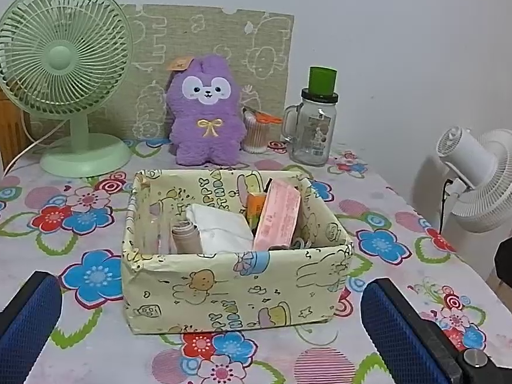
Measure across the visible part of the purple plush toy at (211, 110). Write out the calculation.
Physical size ≈ 12.8 cm
Endpoints: (173, 114), (240, 108)
Size in pixels = √((240 − 173)² + (114 − 108)²) = 67 px
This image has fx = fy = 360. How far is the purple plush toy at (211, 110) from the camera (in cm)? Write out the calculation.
Distance from the camera = focal length × physical size / size in pixels = 360 × 12.8 / 67 = 68.8 cm
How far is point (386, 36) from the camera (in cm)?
73.7
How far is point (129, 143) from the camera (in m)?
0.74
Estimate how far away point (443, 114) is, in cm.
84.1
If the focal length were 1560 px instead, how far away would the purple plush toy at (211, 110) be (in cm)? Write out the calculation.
Distance from the camera = focal length × physical size / size in pixels = 1560 × 12.8 / 67 = 298.0 cm
